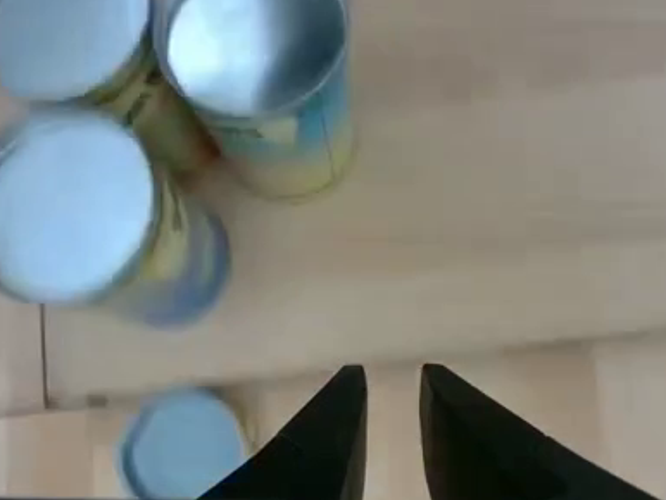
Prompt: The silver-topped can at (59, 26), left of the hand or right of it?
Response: Left.

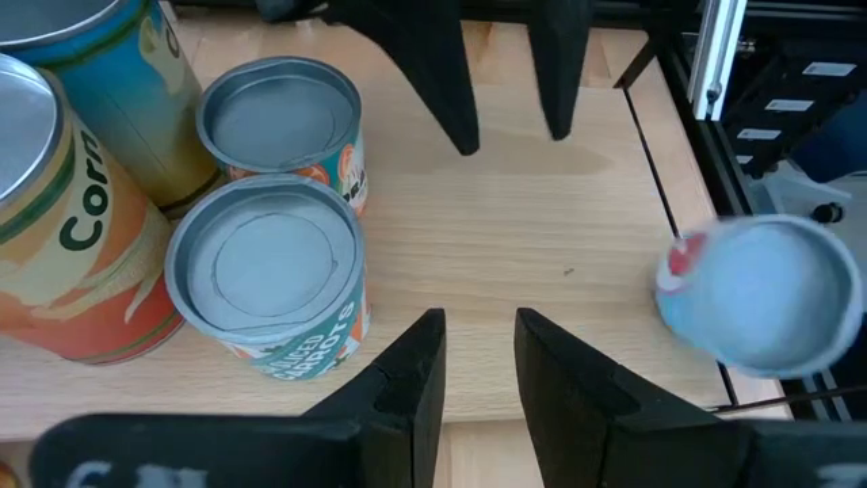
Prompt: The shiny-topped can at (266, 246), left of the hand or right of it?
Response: Left.

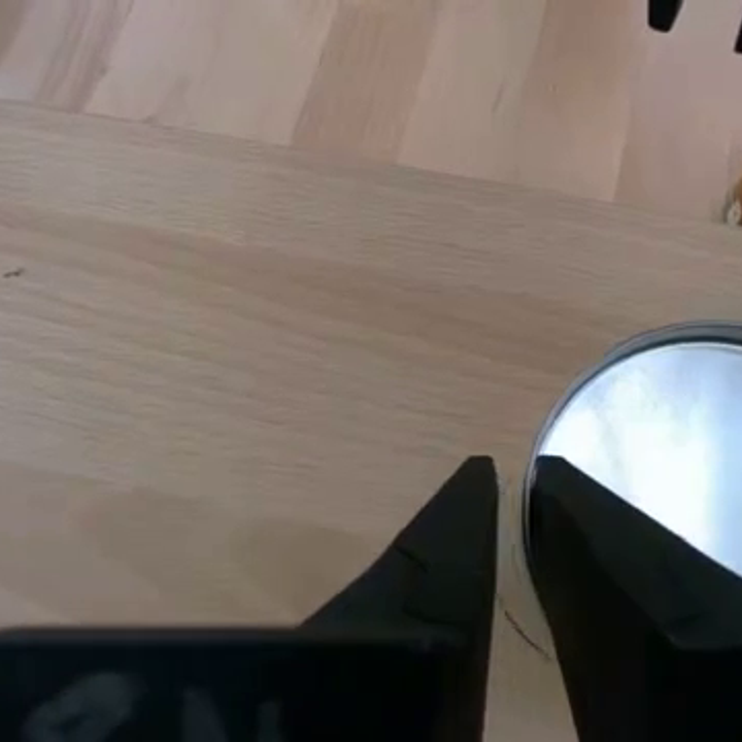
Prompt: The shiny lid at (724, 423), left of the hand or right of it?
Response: Right.

